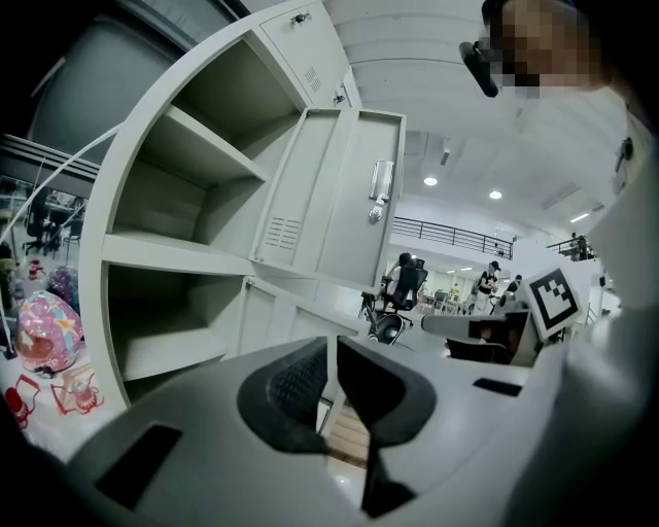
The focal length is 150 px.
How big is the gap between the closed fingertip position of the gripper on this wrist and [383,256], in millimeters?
179

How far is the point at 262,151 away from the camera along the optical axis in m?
0.363

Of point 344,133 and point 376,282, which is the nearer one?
point 376,282

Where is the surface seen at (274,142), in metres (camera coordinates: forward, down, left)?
(0.348, -0.329, 0.154)

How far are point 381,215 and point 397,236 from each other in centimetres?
643.6

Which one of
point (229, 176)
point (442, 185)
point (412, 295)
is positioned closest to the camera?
point (229, 176)

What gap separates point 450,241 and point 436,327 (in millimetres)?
6817

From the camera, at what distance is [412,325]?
2538 millimetres

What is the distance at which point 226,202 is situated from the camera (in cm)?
38.8

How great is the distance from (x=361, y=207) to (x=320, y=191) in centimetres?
8.5

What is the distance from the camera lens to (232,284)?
1.101 ft

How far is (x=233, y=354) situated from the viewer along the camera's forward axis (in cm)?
29.0

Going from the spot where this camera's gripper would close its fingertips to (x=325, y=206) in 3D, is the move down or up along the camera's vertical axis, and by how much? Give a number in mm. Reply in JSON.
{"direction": "up", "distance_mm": 159}

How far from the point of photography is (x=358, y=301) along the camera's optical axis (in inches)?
51.25

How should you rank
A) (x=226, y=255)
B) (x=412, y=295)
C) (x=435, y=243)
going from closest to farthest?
1. (x=226, y=255)
2. (x=412, y=295)
3. (x=435, y=243)

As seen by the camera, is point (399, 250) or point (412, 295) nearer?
point (412, 295)

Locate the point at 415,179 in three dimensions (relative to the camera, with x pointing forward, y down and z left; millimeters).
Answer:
(5126, -3205, -3249)

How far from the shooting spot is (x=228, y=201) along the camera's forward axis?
0.385 metres

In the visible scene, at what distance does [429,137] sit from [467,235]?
3736 millimetres

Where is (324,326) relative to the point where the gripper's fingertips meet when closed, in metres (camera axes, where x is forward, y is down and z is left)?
(0.108, 0.041, 0.017)

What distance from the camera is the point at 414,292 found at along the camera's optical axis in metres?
2.459

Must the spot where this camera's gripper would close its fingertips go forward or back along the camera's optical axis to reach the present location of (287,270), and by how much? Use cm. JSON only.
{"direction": "forward", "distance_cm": 16.4}

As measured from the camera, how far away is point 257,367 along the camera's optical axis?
0.201 feet

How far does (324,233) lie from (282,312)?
0.156 metres

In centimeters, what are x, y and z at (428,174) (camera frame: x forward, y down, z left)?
(454.6, -314.5, -347.8)

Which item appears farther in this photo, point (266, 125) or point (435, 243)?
point (435, 243)

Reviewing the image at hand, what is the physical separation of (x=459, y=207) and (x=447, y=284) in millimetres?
3052
